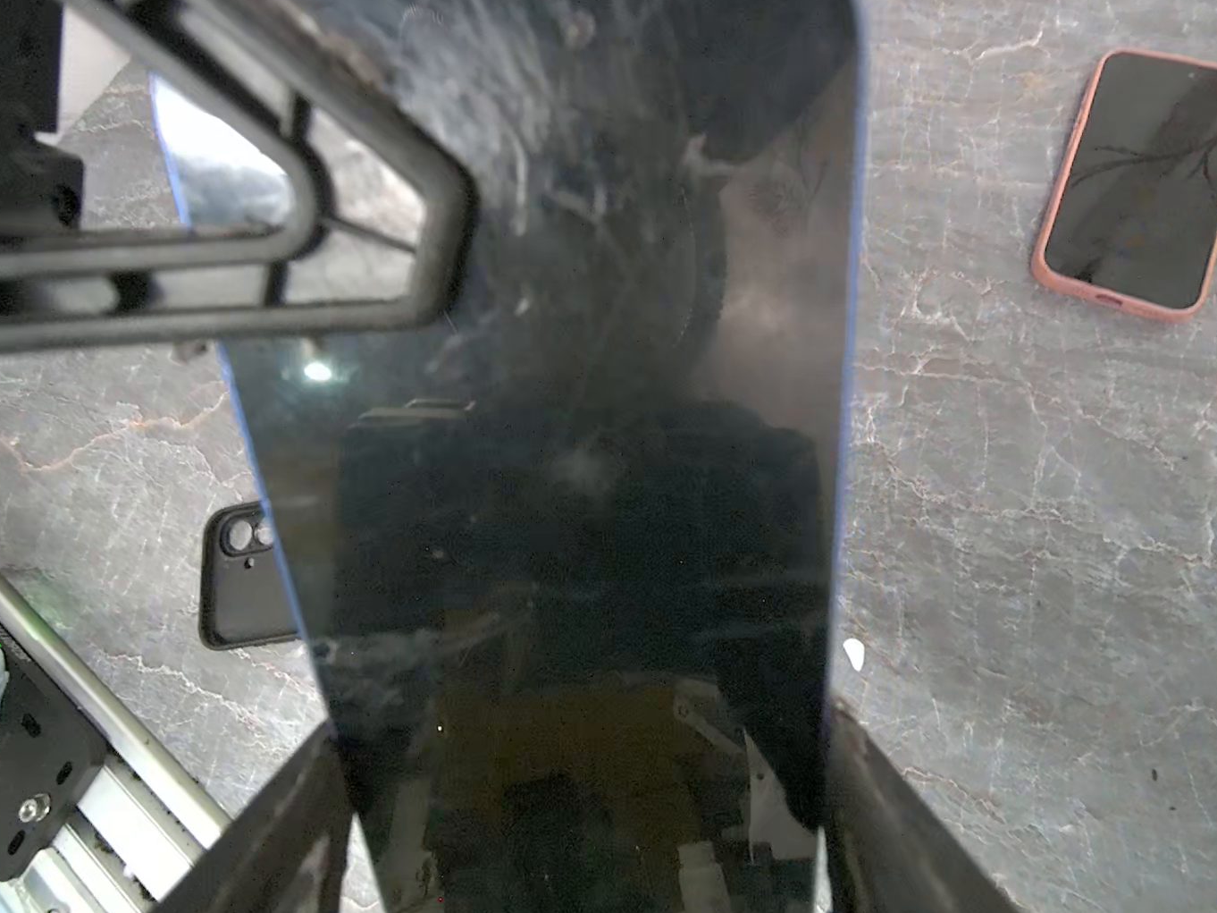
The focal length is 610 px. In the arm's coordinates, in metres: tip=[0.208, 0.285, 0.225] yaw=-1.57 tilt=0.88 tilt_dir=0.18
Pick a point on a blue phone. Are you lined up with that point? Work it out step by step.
Blue phone: pixel (564, 451)
Spot straight below the gripper: (573, 755)
Error right in the picture ≈ 0.007 m
Error up in the picture ≈ 0.033 m
Picture right, in the arm's axes = (cos(yaw), sin(yaw)) = (cos(-1.57), sin(-1.57)) = (0.001, -1.000)
Picture up, in the arm's axes = (-sin(yaw), cos(yaw)) = (1.000, 0.001)
Move = error right × picture right + error up × picture up = 0.007 × (0.001, -1.000) + 0.033 × (1.000, 0.001) = (0.033, -0.007) m
New position = tip + move = (0.208, 0.285) + (0.033, -0.007) = (0.241, 0.278) m
Distance to move = √(0.033² + (-0.007)²) = 0.034 m
Lined up (within 0.02 m)? 0.034 ≥ 0.02, so no
